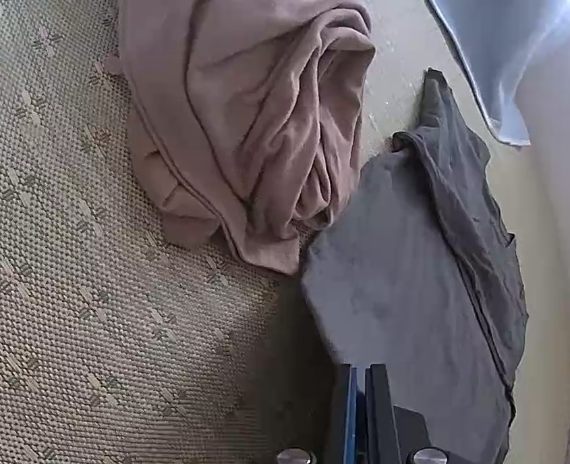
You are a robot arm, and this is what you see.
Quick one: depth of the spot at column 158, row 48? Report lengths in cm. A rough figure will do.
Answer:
About 20 centimetres from the camera.
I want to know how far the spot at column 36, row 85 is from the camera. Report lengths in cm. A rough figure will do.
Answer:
It's about 18 centimetres away.
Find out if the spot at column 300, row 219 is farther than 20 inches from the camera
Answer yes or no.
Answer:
No.
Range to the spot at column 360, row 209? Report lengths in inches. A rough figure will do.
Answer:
The camera is 14 inches from the spot at column 360, row 209.
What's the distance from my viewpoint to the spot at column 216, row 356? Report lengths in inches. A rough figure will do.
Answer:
Depth: 9 inches.
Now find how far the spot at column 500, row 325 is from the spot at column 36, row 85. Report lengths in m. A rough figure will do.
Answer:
I'd say 0.63 metres.
